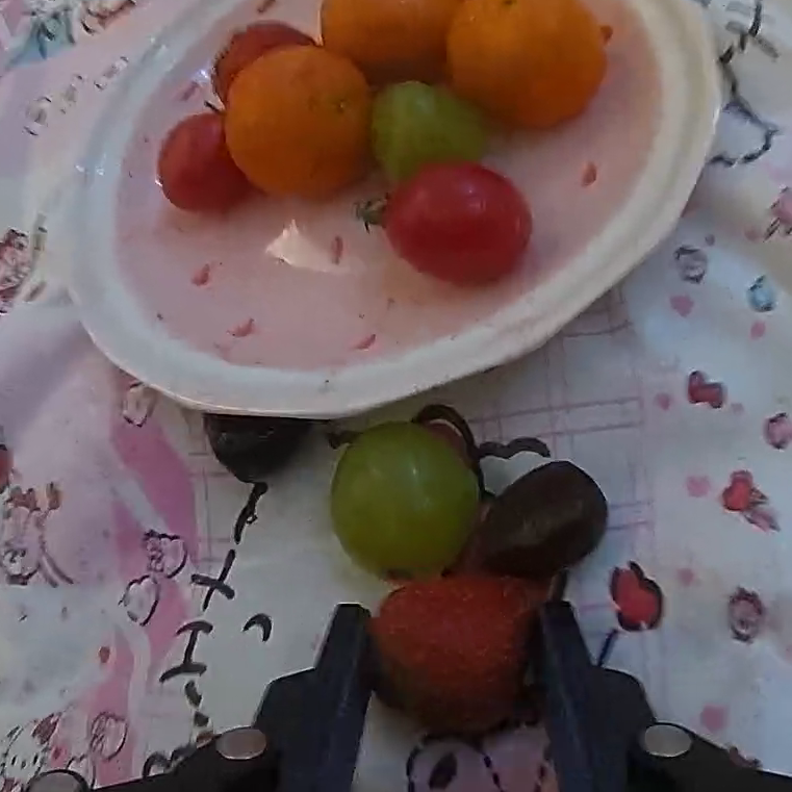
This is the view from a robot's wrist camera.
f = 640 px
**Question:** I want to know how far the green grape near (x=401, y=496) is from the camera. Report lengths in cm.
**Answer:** Roughly 12.7 centimetres.

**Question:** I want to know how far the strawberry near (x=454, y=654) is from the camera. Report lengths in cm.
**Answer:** Roughly 11.2 centimetres.

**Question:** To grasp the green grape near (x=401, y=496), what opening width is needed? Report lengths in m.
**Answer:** Roughly 0.031 metres.

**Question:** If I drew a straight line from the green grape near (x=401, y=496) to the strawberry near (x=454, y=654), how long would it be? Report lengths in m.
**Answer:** Roughly 0.033 metres.

